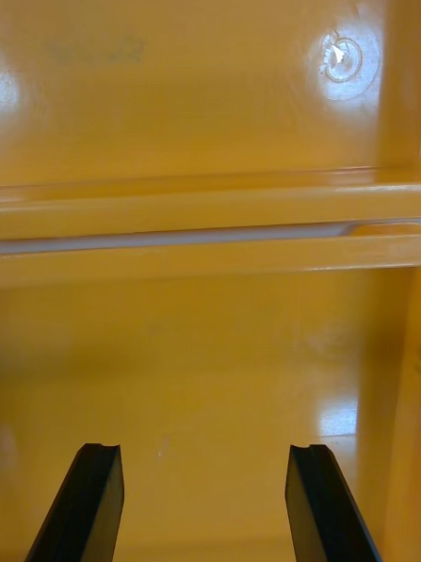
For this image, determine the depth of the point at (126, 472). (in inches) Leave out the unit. 10.4
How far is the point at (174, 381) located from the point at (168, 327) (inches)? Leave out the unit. 1.5
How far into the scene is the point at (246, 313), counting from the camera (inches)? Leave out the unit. 9.1
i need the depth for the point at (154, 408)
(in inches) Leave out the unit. 9.8
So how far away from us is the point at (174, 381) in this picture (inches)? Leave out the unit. 9.6
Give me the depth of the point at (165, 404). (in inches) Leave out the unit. 9.8
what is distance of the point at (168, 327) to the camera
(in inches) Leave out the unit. 9.2
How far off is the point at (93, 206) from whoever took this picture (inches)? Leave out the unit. 5.9
